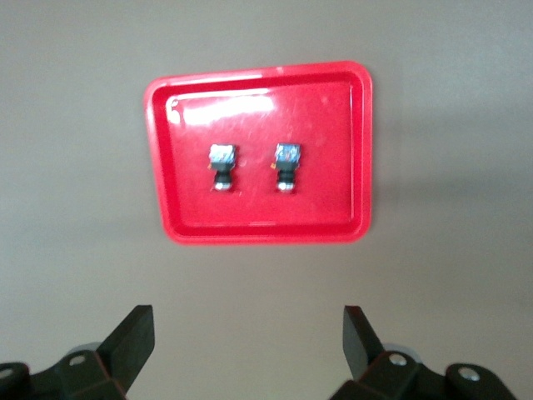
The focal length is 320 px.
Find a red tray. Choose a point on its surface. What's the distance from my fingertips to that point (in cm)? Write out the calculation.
Where the fingertips would meet: at (248, 325), depth: about 16.4 cm
Red tray: at (315, 106), depth: about 48.2 cm
Ahead = object depth - fingertip depth = 48.2 - 16.4 = 31.8 cm
Right of the fingertips: about 7.9 cm
Down from the fingertips: about -20.8 cm
Total distance = sqrt(ahead^2 + right^2 + down^2) = sqrt(31.8^2 + 7.9^2 + (-20.8)^2) = 38.8 cm
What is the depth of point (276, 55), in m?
0.47
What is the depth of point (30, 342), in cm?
67.0
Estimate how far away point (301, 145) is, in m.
0.50
